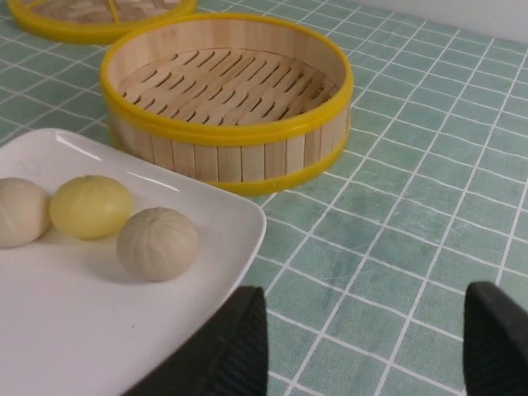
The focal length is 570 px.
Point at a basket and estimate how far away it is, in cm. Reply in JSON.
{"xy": [226, 84], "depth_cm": 56.7}
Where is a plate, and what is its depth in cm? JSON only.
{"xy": [46, 325], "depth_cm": 35.6}
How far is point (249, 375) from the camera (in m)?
0.100
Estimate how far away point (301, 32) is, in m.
0.592
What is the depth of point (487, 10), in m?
0.755
